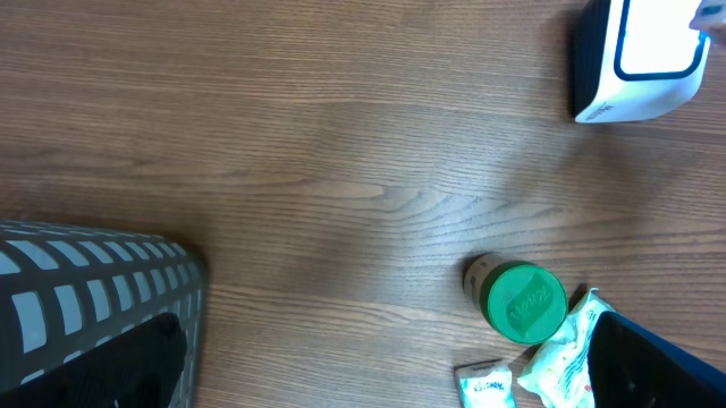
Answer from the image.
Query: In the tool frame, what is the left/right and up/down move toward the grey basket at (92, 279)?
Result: left 14.9 centimeters, then down 5.3 centimeters
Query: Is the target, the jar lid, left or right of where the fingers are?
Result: right
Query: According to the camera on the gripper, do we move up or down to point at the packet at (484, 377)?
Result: down
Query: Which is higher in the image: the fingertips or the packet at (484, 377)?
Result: the fingertips
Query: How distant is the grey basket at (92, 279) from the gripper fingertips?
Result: roughly 18.3 centimeters
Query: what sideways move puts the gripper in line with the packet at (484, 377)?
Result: right 11.7 centimeters
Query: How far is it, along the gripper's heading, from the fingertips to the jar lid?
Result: roughly 16.2 centimeters
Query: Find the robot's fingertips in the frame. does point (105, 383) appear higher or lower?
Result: lower
